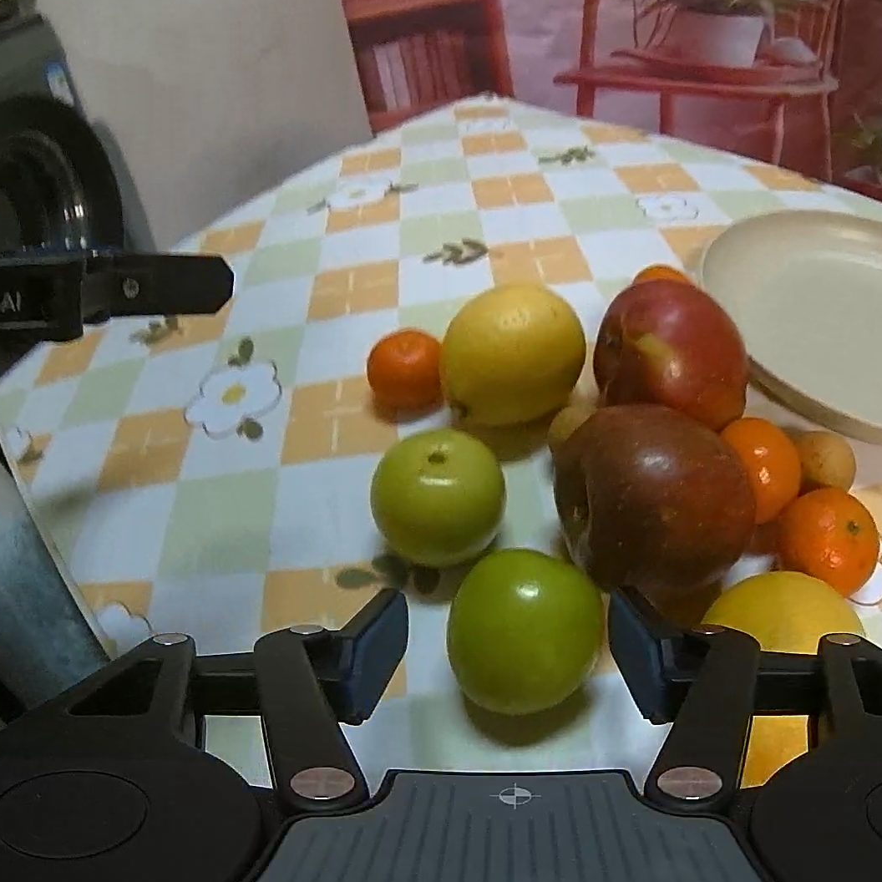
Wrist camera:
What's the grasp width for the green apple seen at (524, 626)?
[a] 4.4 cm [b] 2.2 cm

[a] 4.4 cm

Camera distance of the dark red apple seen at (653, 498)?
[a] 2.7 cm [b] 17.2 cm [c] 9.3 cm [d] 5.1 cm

[b] 17.2 cm

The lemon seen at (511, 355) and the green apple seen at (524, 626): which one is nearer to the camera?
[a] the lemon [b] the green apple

[b] the green apple

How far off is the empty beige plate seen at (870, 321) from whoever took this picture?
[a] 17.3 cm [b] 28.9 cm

[b] 28.9 cm

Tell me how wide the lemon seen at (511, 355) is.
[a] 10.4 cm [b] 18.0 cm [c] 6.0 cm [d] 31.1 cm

[c] 6.0 cm

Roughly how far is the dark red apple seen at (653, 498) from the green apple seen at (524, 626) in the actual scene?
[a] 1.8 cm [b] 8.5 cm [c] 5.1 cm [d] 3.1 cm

[c] 5.1 cm

